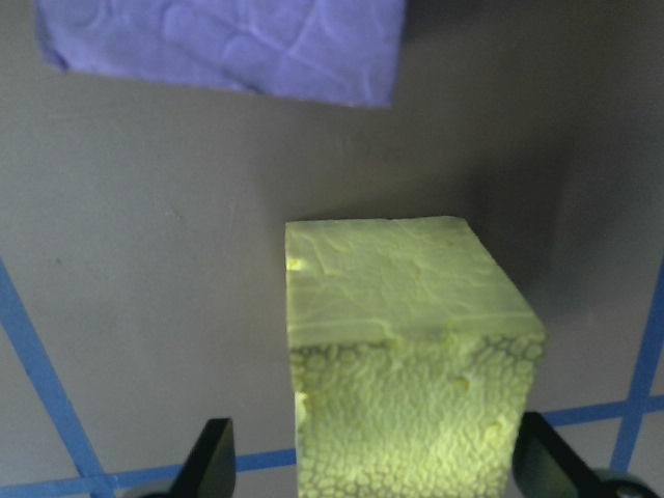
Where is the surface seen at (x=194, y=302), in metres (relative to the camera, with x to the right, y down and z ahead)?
(-0.050, 0.019, 0.171)

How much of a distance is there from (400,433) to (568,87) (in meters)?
0.11

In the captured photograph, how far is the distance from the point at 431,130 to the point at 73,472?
0.20 metres

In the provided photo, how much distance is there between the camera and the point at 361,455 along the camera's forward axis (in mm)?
122

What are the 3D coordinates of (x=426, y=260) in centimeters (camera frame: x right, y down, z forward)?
(2.6, 0.4, 13.6)

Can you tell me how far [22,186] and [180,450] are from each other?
0.12 metres

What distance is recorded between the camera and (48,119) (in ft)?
0.45

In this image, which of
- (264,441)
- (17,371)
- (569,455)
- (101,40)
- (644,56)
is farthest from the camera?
(264,441)

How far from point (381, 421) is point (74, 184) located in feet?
0.38

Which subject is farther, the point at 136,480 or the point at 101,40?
the point at 136,480

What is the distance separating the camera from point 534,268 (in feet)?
0.58

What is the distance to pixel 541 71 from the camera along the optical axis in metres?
0.14

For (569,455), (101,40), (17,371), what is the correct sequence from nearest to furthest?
(101,40) < (569,455) < (17,371)

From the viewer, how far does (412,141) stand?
15.0cm

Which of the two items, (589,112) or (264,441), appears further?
(264,441)

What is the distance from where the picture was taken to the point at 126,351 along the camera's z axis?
7.01 inches

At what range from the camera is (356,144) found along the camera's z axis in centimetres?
14.9

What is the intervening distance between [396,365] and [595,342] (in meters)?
0.13

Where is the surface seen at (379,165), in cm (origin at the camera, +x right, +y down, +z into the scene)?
(1.4, -2.6, 15.3)

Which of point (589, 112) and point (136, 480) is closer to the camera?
point (589, 112)

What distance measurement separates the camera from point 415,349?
108 millimetres

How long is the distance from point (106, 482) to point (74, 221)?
0.414 ft

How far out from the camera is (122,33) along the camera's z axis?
0.250 ft
